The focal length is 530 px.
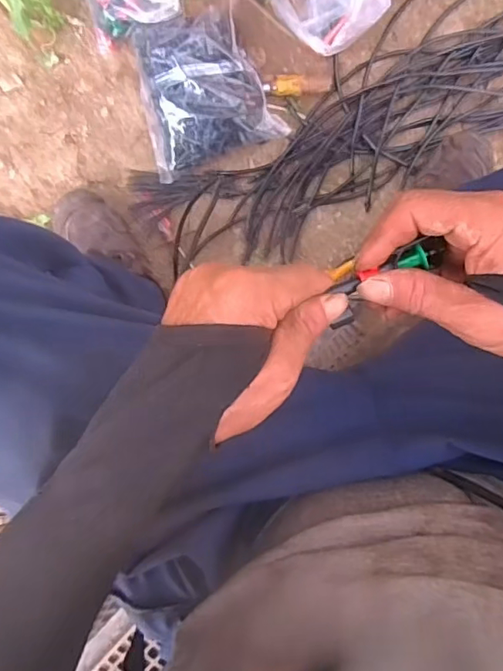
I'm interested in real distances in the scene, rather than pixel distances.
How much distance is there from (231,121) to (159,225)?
18.1 centimetres

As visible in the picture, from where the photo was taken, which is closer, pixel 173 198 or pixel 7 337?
pixel 7 337

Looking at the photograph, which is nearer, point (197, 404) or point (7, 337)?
point (197, 404)

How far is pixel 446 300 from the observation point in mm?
258

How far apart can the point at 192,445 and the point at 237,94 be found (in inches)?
23.00

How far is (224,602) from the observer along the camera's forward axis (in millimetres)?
334

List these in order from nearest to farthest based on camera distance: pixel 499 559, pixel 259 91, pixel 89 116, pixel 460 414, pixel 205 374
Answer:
pixel 205 374, pixel 499 559, pixel 460 414, pixel 259 91, pixel 89 116

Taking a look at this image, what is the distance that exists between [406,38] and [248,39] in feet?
0.741

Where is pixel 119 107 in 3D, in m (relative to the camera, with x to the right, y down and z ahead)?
(-0.192, -0.333, 0.756)

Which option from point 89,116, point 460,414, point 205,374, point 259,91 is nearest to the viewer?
point 205,374

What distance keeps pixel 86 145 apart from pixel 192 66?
209 millimetres

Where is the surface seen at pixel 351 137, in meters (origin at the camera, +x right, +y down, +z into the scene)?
(0.140, -0.277, 0.712)

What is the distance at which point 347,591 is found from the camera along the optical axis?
28.9cm

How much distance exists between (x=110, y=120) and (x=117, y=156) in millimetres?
53

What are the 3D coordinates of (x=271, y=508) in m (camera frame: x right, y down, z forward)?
(0.015, 0.119, 0.382)

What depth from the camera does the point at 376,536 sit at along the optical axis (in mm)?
318

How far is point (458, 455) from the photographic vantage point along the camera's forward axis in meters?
0.368

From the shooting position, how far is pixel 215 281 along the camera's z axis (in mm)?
242

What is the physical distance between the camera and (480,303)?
0.249 meters

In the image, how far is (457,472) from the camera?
365 millimetres

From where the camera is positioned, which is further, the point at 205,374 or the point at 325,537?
the point at 325,537

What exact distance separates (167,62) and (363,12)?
26.3cm

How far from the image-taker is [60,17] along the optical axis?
2.442ft
